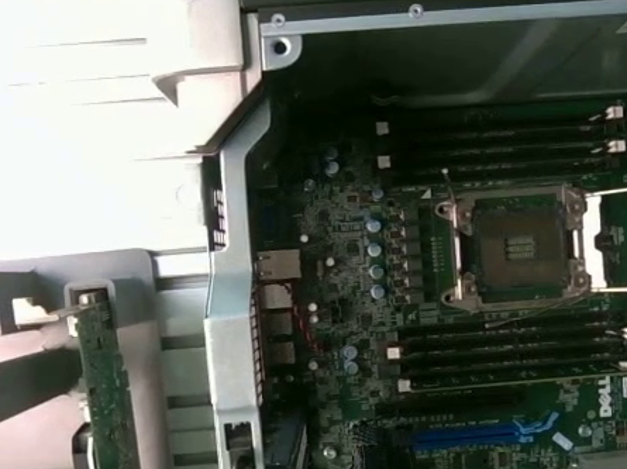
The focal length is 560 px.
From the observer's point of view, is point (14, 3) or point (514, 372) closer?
point (514, 372)

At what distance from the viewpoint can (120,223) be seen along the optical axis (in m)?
0.38

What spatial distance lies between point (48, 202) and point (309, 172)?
6.95 inches

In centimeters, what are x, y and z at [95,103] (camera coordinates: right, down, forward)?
(-14.3, -8.5, 38.2)

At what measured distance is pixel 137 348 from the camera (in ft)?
1.21

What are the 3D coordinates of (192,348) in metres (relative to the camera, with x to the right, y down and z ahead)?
(-0.080, 0.076, 0.370)

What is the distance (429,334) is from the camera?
0.34 metres

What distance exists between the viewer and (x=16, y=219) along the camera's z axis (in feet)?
1.26

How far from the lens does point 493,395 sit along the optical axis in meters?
0.34

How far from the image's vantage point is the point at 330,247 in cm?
34.8

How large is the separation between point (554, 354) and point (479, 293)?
0.06 metres

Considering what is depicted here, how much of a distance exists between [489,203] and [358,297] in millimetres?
101

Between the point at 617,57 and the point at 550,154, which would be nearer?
the point at 617,57

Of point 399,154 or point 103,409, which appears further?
point 399,154

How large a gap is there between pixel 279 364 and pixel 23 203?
0.670ft

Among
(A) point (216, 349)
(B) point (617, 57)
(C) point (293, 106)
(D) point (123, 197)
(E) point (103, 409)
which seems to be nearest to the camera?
(A) point (216, 349)

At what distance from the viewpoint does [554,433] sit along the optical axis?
33.6 centimetres

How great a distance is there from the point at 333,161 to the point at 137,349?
0.18 meters

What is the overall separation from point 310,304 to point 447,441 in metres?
0.12

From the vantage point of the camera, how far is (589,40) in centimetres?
25.6

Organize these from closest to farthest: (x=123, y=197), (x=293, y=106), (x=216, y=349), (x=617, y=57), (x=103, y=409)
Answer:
(x=216, y=349) → (x=617, y=57) → (x=103, y=409) → (x=293, y=106) → (x=123, y=197)

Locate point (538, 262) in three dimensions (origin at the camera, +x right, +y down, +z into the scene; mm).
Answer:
(142, 18, 340)

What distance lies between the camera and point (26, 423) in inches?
14.42
